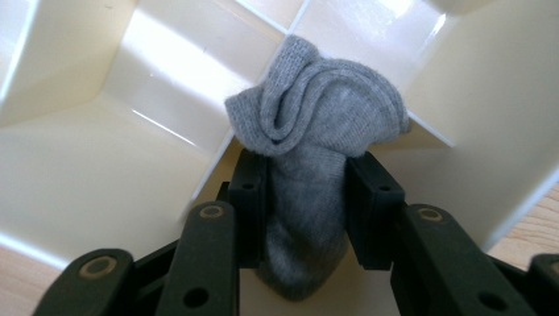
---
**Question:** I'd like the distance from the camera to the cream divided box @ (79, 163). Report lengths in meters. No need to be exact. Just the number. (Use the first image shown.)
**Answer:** 0.09

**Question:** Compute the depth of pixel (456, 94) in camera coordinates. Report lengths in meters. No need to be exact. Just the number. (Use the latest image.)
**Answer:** 0.09

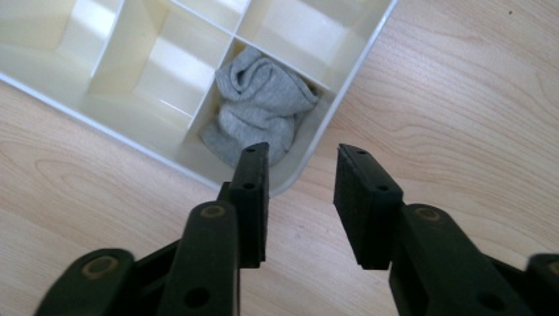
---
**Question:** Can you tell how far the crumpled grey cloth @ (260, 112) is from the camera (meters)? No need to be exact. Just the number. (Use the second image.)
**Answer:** 0.16

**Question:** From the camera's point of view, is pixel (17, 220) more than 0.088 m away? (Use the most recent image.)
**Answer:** yes

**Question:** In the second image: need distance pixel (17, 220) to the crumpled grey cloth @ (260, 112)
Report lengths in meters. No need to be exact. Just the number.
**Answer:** 0.21

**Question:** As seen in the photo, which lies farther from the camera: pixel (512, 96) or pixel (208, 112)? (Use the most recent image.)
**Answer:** pixel (512, 96)

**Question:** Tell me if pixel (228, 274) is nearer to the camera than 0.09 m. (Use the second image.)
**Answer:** yes

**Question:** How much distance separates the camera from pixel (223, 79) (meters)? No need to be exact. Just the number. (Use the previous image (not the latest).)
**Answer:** 0.12

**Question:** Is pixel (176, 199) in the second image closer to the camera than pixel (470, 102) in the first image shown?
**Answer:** no

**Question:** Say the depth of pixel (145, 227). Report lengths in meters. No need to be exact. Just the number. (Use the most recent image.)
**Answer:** 0.22

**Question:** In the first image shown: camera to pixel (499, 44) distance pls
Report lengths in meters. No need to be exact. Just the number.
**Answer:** 0.09

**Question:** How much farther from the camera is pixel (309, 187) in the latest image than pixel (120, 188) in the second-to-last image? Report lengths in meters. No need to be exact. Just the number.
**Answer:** 0.12

